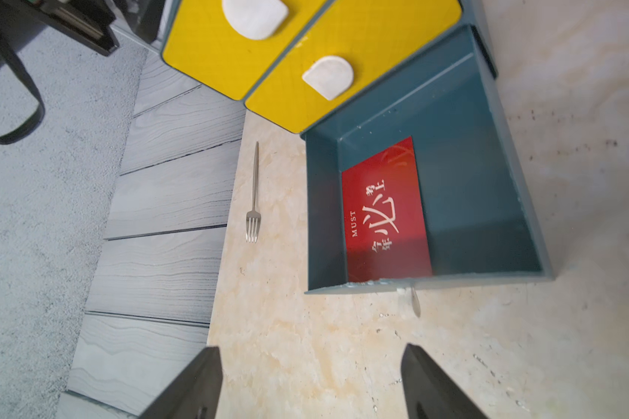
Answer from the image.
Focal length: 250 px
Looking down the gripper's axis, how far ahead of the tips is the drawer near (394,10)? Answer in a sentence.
The approach-axis offset between the TCP and the drawer near (394,10) is 14.0 centimetres.

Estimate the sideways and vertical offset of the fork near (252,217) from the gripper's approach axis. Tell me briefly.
Move 12.1 centimetres to the left and 14.3 centimetres down.

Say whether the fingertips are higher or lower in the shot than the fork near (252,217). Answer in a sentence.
The fingertips are lower in the shot.

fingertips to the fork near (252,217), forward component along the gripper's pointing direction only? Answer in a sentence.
The fork near (252,217) lies ahead of the gripper tips, along the gripper axis, by 36.2 centimetres.

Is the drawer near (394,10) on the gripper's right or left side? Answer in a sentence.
For alignment with the drawer near (394,10), the direction of travel is right.

